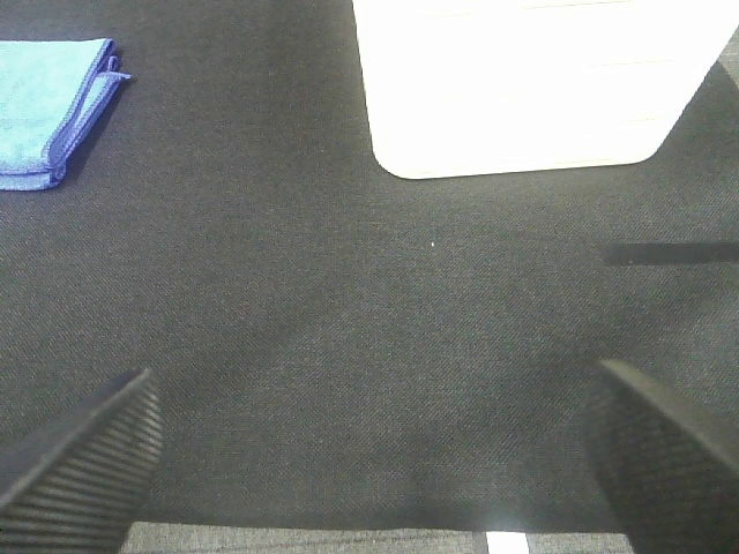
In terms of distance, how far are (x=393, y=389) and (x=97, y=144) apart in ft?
1.025

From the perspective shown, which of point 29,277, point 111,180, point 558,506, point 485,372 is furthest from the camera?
point 111,180

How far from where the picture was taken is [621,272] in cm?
39.9

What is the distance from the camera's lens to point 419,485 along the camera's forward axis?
323mm

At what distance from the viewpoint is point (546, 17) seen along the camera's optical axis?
0.335 m

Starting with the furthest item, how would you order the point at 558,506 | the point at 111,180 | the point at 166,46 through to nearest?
1. the point at 166,46
2. the point at 111,180
3. the point at 558,506

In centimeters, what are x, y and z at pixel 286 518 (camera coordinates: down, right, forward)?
(14.1, -4.5, 31.3)

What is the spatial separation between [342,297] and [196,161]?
0.565 ft

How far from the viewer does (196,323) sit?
37.9 centimetres

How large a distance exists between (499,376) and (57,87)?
42.3 centimetres

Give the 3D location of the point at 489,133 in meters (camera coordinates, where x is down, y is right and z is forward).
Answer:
(-0.088, 0.085, 0.411)

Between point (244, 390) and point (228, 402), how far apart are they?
1.1 centimetres

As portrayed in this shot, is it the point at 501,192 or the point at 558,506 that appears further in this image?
the point at 501,192

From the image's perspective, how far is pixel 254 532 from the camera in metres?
0.310

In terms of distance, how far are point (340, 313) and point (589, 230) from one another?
7.53 inches

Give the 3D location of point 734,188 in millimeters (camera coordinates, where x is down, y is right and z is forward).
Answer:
(-52, 276, 442)

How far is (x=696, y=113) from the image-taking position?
487 millimetres

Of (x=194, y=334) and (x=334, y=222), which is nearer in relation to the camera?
(x=194, y=334)

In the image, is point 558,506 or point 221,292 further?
point 221,292

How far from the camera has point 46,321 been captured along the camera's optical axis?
0.380 meters

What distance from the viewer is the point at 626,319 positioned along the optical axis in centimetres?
37.9

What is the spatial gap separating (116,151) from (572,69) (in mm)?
347

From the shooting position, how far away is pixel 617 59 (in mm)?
365
